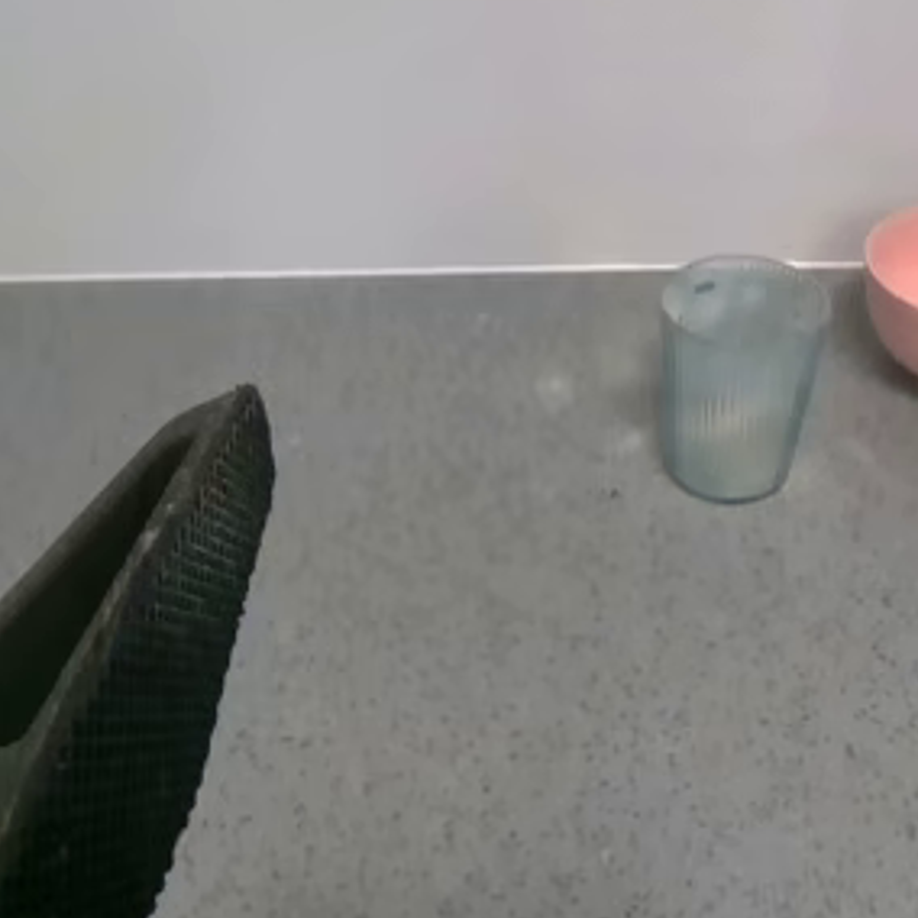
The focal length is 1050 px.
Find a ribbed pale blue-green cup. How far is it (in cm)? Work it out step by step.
Position in the image: (741, 305)
Endpoints: (740, 499), (748, 257)
Size in the image = sqrt((748 - 740)^2 + (499 - 257)^2) = 242 px
Real size: about 12.8 cm
Distance from the camera = focal length * real size / size in the image = 1050 * 12.8 / 242 = 55.5 cm
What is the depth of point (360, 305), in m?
0.722
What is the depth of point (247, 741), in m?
0.457
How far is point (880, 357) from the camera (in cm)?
66.2
